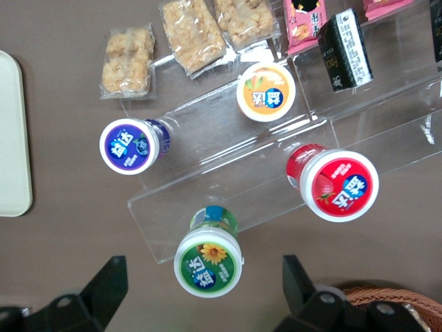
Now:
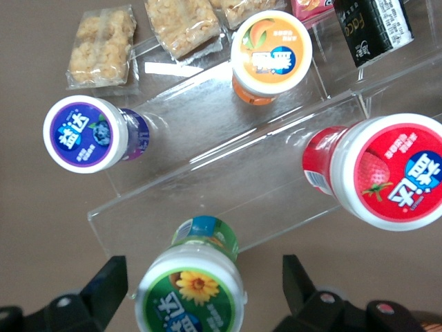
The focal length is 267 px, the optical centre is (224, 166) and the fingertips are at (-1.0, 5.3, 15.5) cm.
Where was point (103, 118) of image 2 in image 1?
[143, 136]
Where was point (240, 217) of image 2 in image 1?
[240, 206]
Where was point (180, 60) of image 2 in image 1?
[192, 73]
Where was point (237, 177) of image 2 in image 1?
[238, 177]
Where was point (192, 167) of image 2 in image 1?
[205, 170]
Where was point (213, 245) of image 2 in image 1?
[221, 227]
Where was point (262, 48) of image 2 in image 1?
[259, 89]
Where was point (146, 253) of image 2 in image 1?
[171, 232]
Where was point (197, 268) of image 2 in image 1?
[213, 242]
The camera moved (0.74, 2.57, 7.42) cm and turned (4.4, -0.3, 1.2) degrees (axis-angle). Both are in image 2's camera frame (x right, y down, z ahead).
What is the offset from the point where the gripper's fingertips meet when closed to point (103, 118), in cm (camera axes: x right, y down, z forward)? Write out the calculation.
Same point in image 1: (143, 136)
Lens distortion: small
Without the rotation = (143, 136) rotated by (-4.4, 0.3, -1.2) degrees = (145, 158)
Parallax in x = 145 - 103 = 42 px
Pixels from centre = 145 - 224 = -79 px
Depth = (focal length * move right - pixels from centre * move ahead) / parallax = (267 * 0.74 - (-79) * 7.42) / 42 = (197.58 - (-586.18)) / 42 = 783.76 / 42 = 18.7 cm
Right of the camera = (x - centre x) * depth / focal length = (103 - 224) * 18.7 / 267 = -8.5 cm
Down from the camera = (y - centre y) * depth / focal length = (118 - 166) * 18.7 / 267 = -3.4 cm
From the fingertips = (right, down, depth) - fingertips = (-8.5, -3.4, 18.7) - (-1.0, 5.3, 15.5) = (-7.5, -8.7, 3.2) cm
Would the fingertips close on that exact spot? no
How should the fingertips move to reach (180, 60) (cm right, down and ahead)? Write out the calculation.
Same point in image 1: (192, 73)
Lens distortion: small
Without the rotation = (192, 73) rotated by (-4.4, 0.3, -1.2) degrees = (192, 96)
Parallax in y = 96 - 60 = 36 px
Pixels from centre = 96 - 166 = -70 px
Depth = (focal length * move down - pixels from centre * move ahead) / parallax = (267 * 2.57 - (-70) * 7.42) / 36 = (686.19 - (-519.4)) / 36 = 1205.59 / 36 = 33.5 cm
Right of the camera = (x - centre x) * depth / focal length = (180 - 224) * 33.5 / 267 = -5.5 cm
Down from the camera = (y - centre y) * depth / focal length = (60 - 166) * 33.5 / 267 = -13.3 cm
From the fingertips = (right, down, depth) - fingertips = (-5.5, -13.3, 33.5) - (-1.0, 5.3, 15.5) = (-4.5, -18.6, 18.0) cm
Would the fingertips close on that exact spot? no
